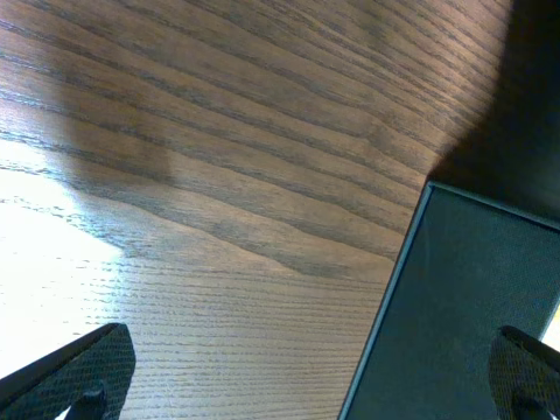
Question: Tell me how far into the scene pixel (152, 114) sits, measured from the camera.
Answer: Around 14.0 centimeters.

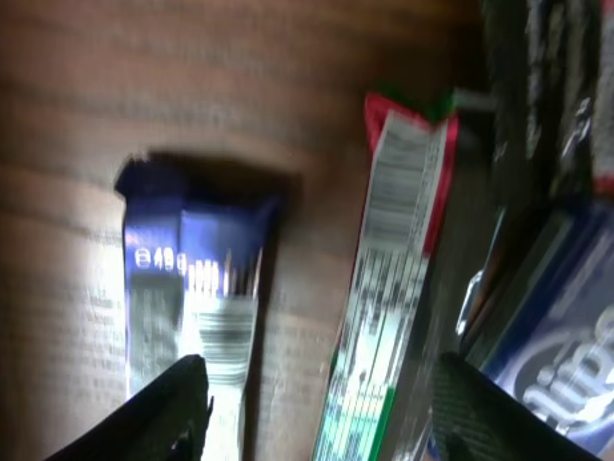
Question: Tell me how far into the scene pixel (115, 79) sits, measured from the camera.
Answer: Around 10.4 centimeters.

